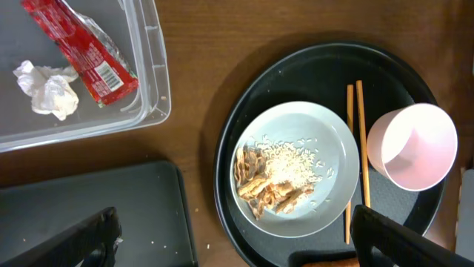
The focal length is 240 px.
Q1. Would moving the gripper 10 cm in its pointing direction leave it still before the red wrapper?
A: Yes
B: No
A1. A: Yes

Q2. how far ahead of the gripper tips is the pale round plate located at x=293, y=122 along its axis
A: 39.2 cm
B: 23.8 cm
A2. B: 23.8 cm

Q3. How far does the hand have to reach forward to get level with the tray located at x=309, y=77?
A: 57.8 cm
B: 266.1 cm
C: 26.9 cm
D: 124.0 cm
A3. C: 26.9 cm

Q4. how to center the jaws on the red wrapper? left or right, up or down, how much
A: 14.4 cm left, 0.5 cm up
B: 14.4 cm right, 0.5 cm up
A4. A: 14.4 cm left, 0.5 cm up

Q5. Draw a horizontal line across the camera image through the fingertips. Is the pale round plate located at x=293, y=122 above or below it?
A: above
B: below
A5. A: above

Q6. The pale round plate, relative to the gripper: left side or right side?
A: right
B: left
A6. A: right

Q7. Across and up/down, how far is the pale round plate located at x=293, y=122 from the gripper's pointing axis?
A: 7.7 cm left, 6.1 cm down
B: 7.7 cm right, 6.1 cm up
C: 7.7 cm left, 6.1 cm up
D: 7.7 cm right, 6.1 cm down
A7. D: 7.7 cm right, 6.1 cm down

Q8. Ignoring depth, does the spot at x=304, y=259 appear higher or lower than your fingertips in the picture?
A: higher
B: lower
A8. B: lower

